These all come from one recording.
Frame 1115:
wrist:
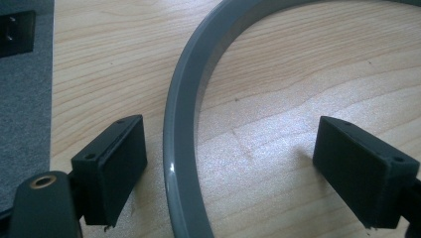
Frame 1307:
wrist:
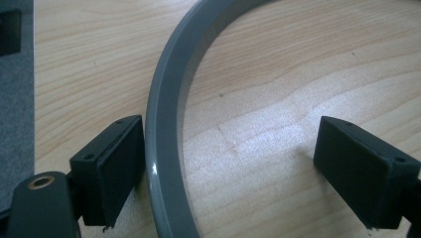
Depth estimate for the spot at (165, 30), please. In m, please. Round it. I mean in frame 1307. 0.14
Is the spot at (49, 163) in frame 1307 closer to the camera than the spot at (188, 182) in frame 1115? No.
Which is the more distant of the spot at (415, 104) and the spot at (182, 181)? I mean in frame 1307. spot at (415, 104)
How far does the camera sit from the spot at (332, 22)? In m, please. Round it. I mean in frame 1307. 0.15
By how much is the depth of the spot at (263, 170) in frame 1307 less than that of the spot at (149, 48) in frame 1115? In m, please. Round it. 0.04
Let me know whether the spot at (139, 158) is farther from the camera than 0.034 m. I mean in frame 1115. Yes.
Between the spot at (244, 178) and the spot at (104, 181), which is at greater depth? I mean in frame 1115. spot at (244, 178)
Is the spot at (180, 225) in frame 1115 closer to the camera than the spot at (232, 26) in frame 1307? Yes.
